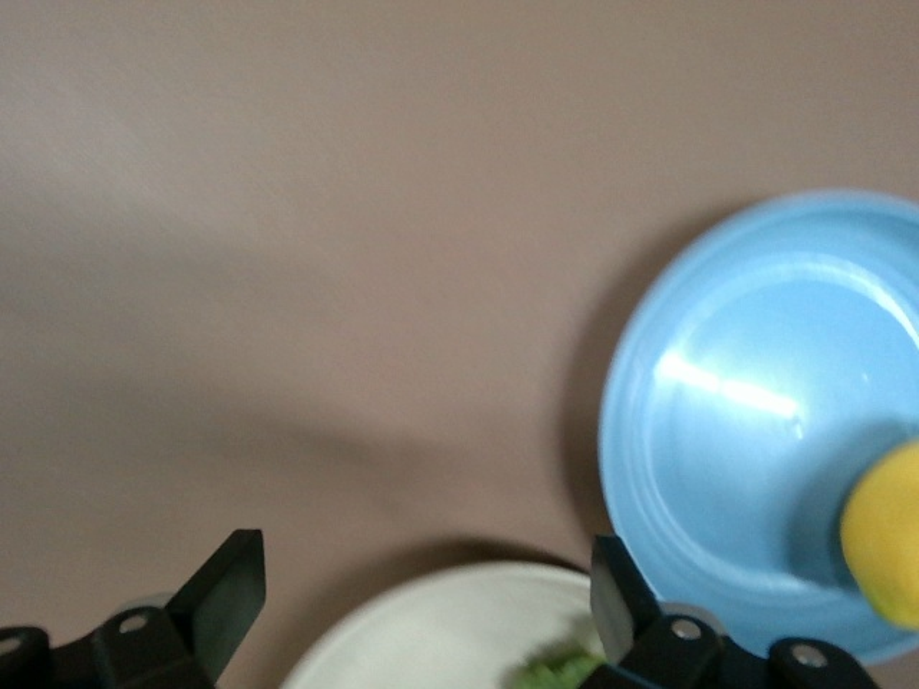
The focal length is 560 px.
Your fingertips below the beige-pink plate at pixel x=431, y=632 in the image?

No.

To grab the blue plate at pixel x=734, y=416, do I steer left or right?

Right.

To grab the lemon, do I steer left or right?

Right.

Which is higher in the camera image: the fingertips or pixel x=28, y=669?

The fingertips.

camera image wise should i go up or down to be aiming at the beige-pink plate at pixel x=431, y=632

Down.

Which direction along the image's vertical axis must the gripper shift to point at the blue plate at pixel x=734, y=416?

Up.

